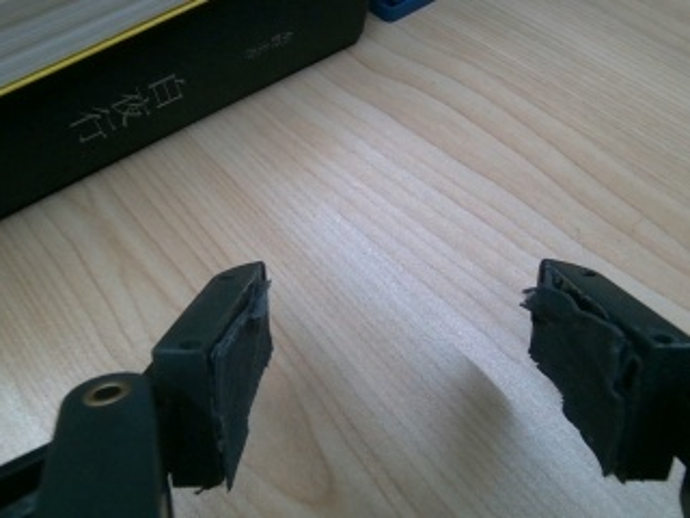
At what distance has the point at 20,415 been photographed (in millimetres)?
109

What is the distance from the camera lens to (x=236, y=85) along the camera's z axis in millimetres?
155

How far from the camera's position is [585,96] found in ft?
0.56

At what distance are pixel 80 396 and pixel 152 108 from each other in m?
0.10

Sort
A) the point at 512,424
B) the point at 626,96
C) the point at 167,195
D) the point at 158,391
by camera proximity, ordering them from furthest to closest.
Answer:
the point at 626,96 → the point at 167,195 → the point at 512,424 → the point at 158,391

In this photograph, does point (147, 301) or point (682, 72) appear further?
point (682, 72)

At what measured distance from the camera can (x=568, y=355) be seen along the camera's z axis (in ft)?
0.27

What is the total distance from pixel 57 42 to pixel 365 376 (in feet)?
0.35

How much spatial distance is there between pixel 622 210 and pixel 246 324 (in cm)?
12.6

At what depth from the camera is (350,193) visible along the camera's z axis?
0.14 m

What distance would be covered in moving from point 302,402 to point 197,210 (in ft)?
0.21

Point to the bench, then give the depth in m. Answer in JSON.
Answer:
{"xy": [512, 139], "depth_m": 0.159}

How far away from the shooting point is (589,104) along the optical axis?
0.555ft

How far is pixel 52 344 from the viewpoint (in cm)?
11.8

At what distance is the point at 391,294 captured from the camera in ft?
0.42

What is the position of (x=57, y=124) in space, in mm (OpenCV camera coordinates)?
(-74, -35, 123)

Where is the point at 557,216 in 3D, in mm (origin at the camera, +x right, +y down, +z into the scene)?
(66, -13, 142)

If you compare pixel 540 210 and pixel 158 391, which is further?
pixel 540 210
